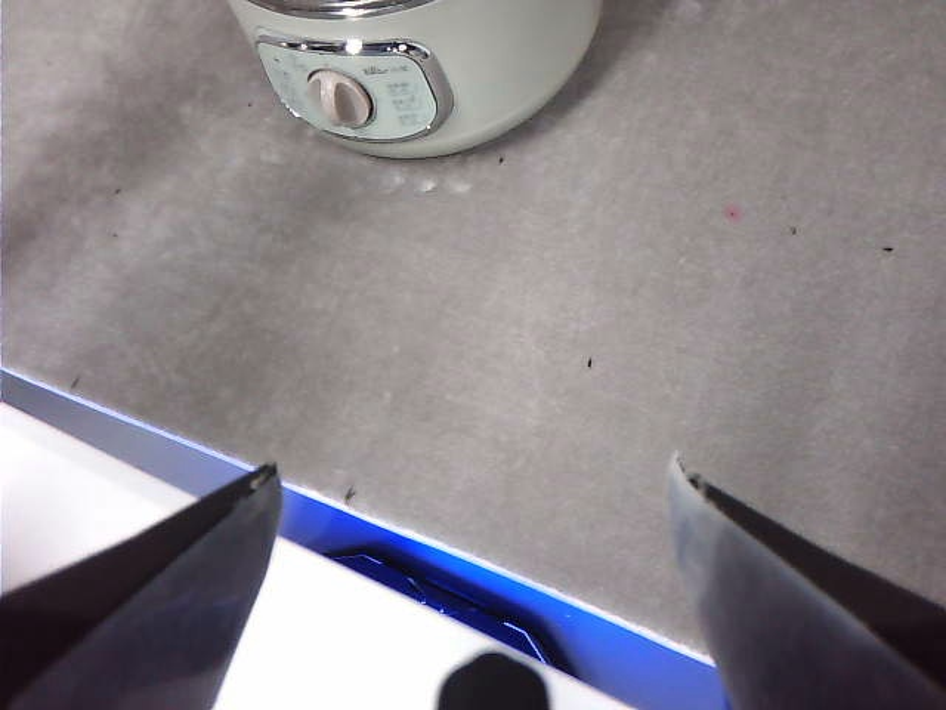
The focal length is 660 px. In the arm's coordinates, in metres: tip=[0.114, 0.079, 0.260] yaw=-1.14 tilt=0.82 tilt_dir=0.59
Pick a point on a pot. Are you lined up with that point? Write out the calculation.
Pot: at (504, 89)
Where the gripper would land if lowered vertically: (561, 612)
Gap right in the image ~ -0.020 m
Gap up in the image ~ 0.295 m
Image right, in the arm's axes = (cos(yaw), sin(yaw)) = (cos(-1.14), sin(-1.14)) = (0.418, -0.909)
Image up, in the arm's axes = (-sin(yaw), cos(yaw)) = (0.909, 0.418)
Move = gap right * image right + gap up * image up = -0.020 * (0.418, -0.909) + 0.295 * (0.909, 0.418) = (0.260, 0.141) m
Goal = tip + move = (0.114, 0.079) + (0.260, 0.141) = (0.374, 0.220) m
Length of the move = sqrt(0.260**2 + 0.141**2) = 0.296 m
Lined up (within 0.02 m)? 0.296 >= 0.02, so no
